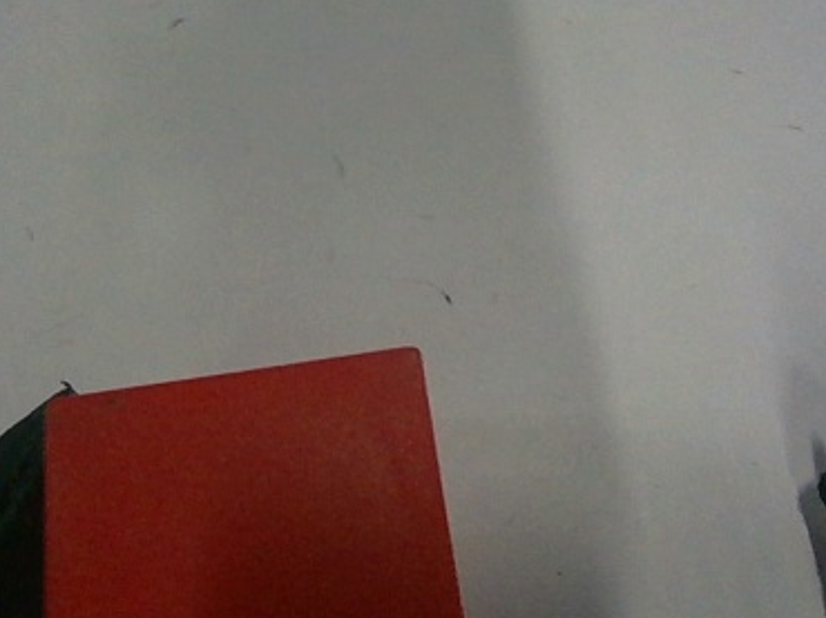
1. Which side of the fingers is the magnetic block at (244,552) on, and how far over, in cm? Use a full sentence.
Centering the tool tip on the magnetic block at (244,552) calls for a sideways translation of 2.0 centimetres left.
